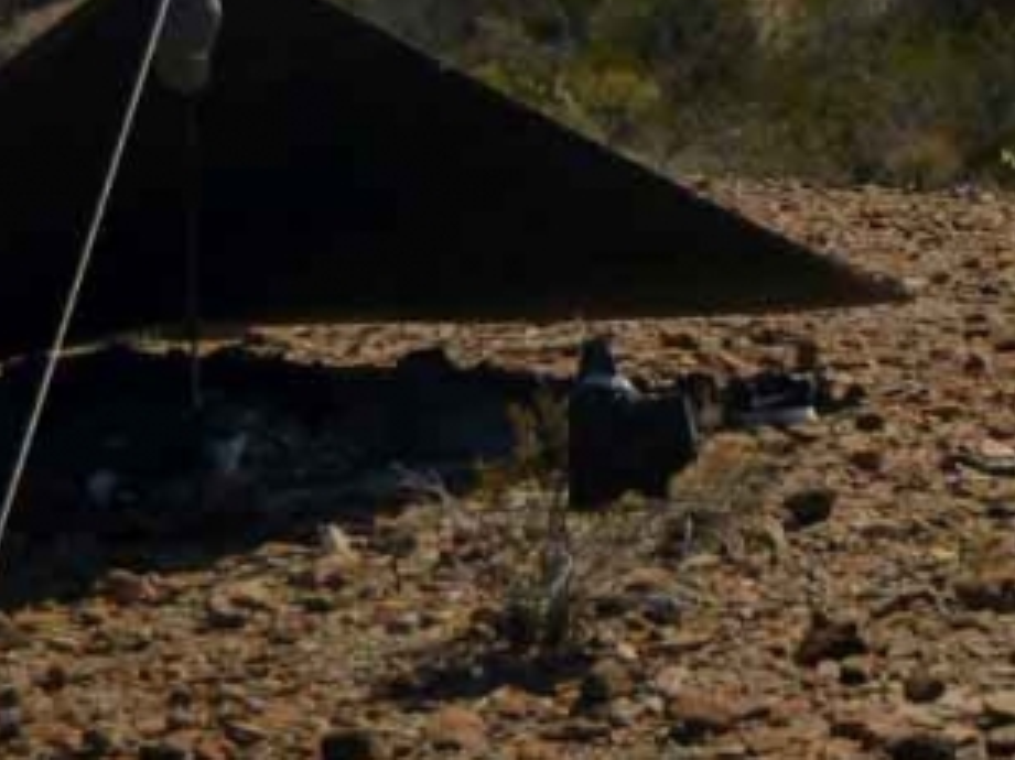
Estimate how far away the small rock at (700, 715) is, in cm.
464.8
